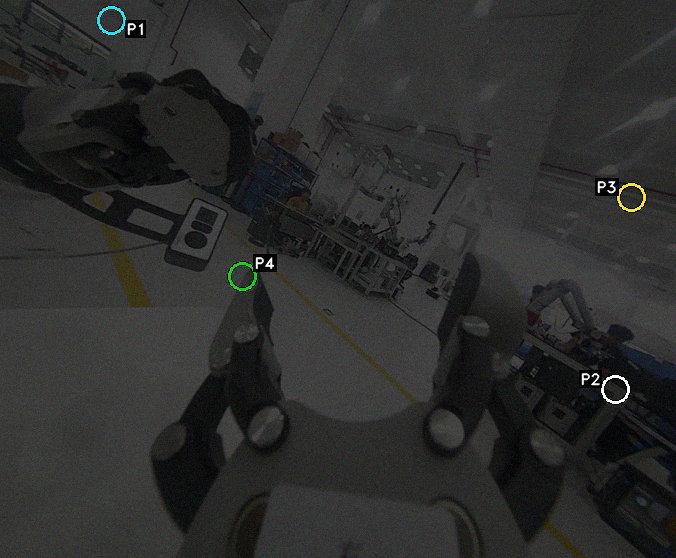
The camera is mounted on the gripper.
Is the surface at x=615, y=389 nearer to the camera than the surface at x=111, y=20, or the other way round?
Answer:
The surface at x=615, y=389.
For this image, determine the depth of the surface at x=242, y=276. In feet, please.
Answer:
Around 7.9 feet.
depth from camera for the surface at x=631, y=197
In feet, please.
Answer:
Around 16.7 feet.
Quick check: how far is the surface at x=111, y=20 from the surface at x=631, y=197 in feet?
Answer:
Around 41.2 feet.
